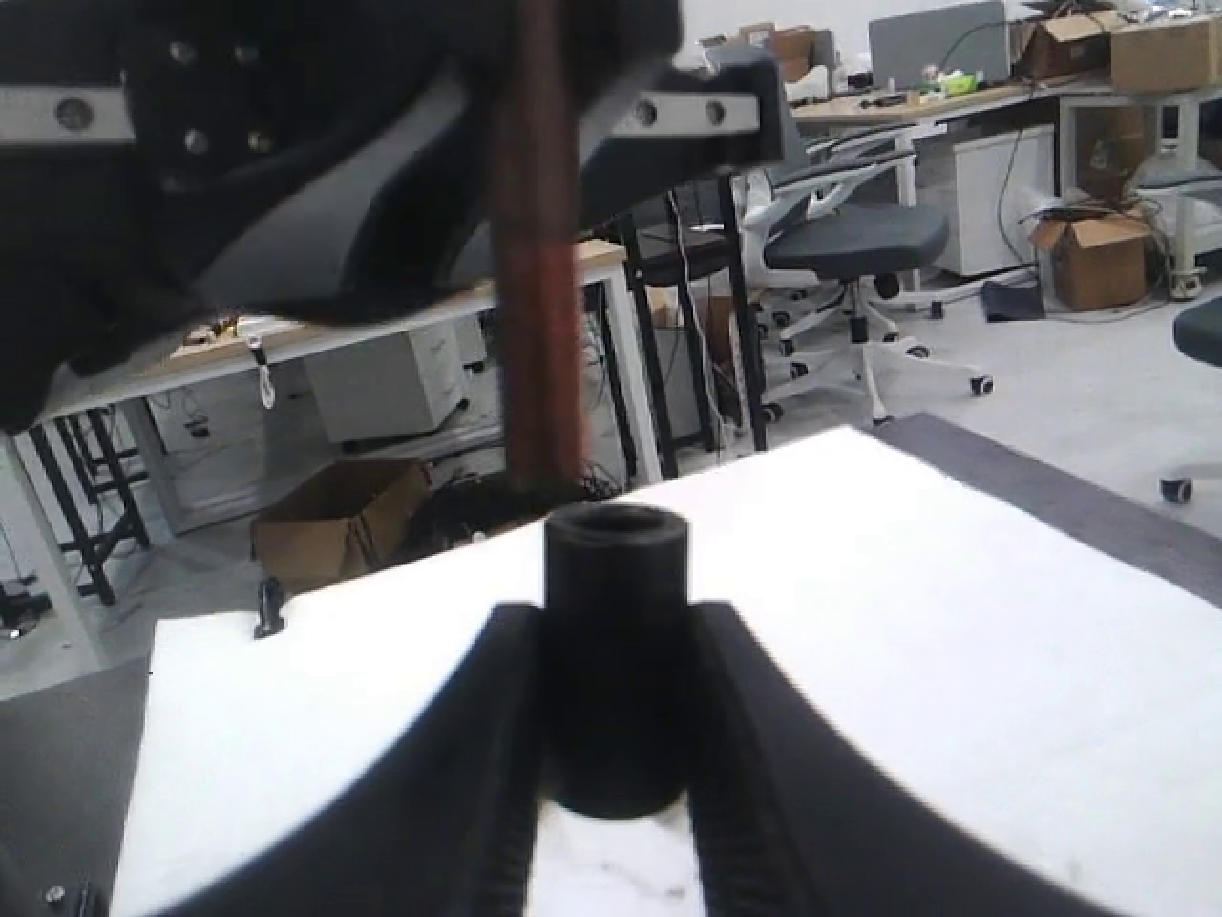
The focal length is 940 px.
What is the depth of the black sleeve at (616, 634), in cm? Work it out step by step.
Real size ≈ 3.6 cm
Edges: (616, 503), (616, 818)
Size in the image = 818 − 503 = 315 px
Distance from the camera = focal length × real size ÷ size in the image = 940 × 3.6 ÷ 315 = 10.7 cm
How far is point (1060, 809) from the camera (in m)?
0.417
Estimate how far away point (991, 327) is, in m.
3.044
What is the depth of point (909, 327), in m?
3.182
